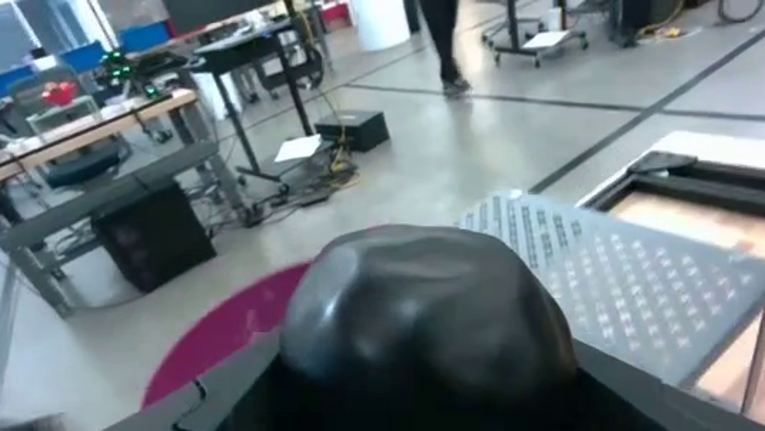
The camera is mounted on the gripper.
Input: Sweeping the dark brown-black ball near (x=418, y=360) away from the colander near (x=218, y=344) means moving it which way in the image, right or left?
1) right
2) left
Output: 1
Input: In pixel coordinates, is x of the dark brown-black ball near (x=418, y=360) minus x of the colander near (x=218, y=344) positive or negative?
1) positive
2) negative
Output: 1
